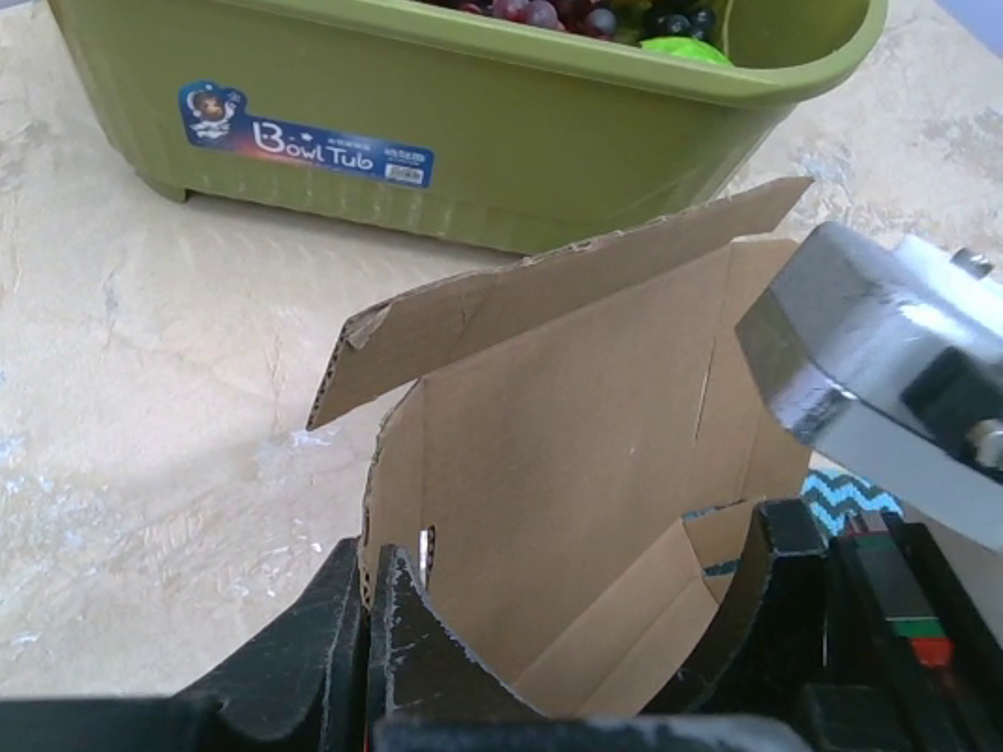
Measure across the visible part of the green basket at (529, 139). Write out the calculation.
Physical span ≈ 31.9 cm
Edges: (100, 117), (784, 117)
Apparent span = 784 - 100 = 684 px
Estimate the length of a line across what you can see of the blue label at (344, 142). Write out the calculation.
Physical span ≈ 11.9 cm
Edges: (180, 110), (434, 160)
Apparent span = √((434 - 180)² + (160 - 110)²) = 259 px
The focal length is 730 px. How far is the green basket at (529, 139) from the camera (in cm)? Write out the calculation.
Depth = focal length · physical span / apparent span = 730 · 31.9 / 684 = 34.0 cm
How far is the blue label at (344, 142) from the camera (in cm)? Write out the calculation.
Depth = focal length · physical span / apparent span = 730 · 11.9 / 259 = 33.5 cm
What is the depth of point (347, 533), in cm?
35.9
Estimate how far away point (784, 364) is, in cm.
10.5
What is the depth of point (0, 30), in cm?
45.4
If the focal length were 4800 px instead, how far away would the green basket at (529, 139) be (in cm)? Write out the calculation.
Depth = focal length · physical span / apparent span = 4800 · 31.9 / 684 = 223.9 cm
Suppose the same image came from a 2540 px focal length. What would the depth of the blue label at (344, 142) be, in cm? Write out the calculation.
Depth = focal length · physical span / apparent span = 2540 · 11.9 / 259 = 116.7 cm
